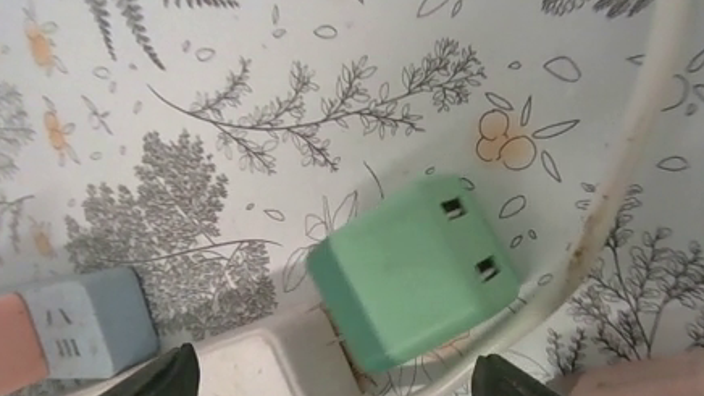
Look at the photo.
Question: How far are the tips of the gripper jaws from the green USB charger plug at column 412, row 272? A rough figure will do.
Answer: Around 3 centimeters to the green USB charger plug at column 412, row 272.

